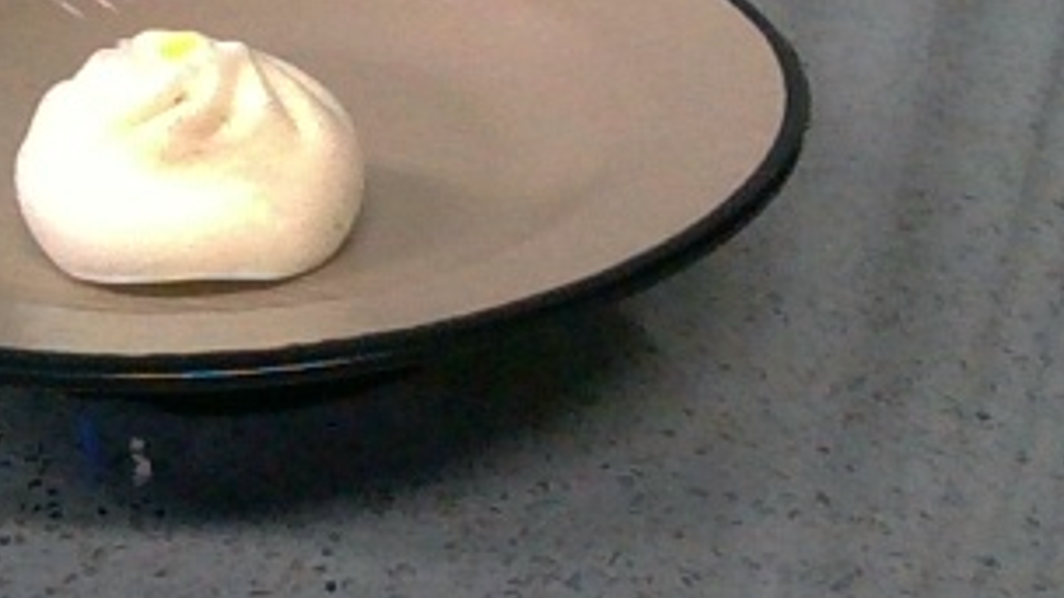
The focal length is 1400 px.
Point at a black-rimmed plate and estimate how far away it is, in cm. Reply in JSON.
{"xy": [512, 64], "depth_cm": 31.5}
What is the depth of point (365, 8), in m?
0.340
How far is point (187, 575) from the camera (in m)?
0.215
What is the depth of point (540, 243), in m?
0.221
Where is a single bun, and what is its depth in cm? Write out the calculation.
Location: (187, 159)
Edges: (19, 159), (362, 159)
Size in the image = 362 - 19 = 343 px
Physical size ≈ 5.8 cm
Depth = focal length × physical size / size in the image = 1400 × 5.8 / 343 = 23.7 cm
